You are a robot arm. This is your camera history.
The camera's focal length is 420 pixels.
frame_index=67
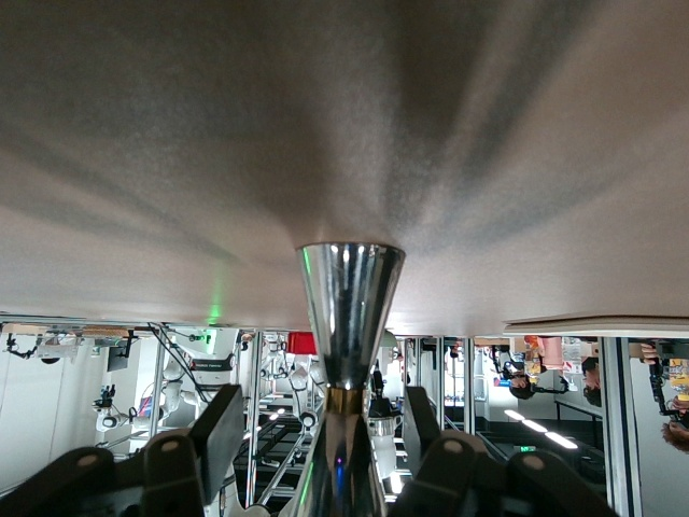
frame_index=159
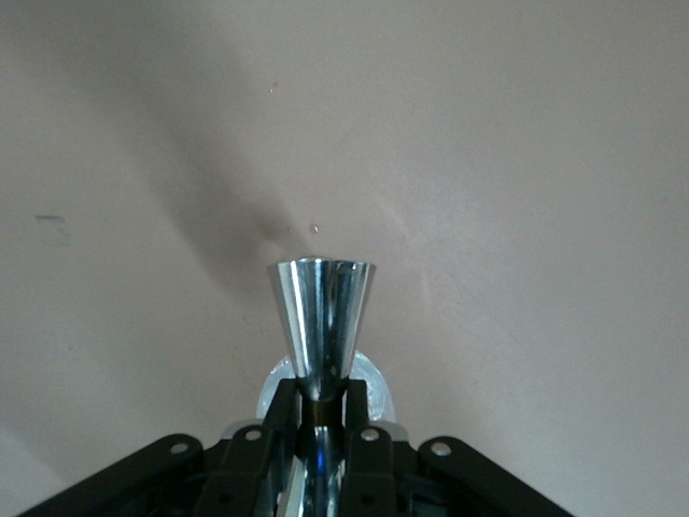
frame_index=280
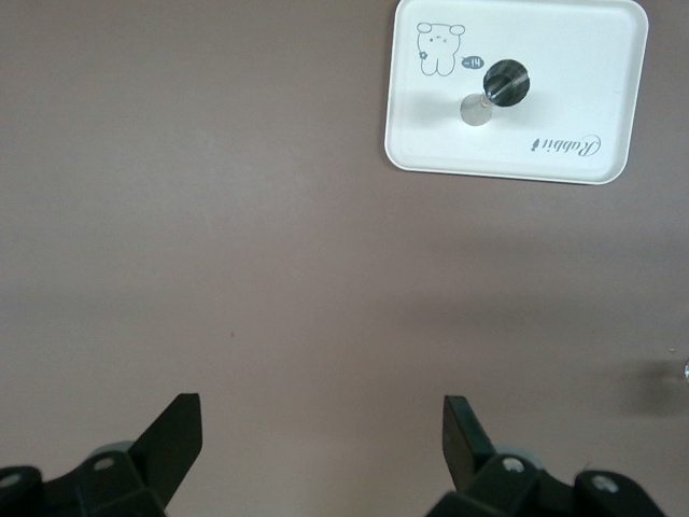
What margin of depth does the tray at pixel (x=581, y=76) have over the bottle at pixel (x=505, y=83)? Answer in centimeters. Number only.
10.5
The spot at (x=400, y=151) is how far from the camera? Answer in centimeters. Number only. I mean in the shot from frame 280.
54.2
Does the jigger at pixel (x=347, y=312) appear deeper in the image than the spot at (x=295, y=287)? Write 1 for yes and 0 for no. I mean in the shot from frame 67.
0
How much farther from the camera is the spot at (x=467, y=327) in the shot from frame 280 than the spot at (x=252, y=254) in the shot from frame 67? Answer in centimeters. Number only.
41.0
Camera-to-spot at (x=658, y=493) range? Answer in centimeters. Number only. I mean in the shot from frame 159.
53.2
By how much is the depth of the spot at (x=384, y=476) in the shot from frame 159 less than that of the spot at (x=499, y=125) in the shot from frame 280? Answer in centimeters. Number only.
44.0
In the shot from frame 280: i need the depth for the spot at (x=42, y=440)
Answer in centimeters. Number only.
62.2
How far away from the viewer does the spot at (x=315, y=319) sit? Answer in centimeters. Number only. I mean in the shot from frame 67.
14.8
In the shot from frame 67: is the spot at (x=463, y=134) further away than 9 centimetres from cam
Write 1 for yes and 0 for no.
0
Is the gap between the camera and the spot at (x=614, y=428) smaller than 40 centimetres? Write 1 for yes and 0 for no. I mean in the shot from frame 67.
0
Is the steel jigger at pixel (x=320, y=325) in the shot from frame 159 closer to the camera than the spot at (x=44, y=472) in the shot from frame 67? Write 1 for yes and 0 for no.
0
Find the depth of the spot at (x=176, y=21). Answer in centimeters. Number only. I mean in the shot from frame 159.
26.8
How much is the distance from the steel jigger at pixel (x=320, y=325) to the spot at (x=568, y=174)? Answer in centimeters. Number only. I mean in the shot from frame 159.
28.9
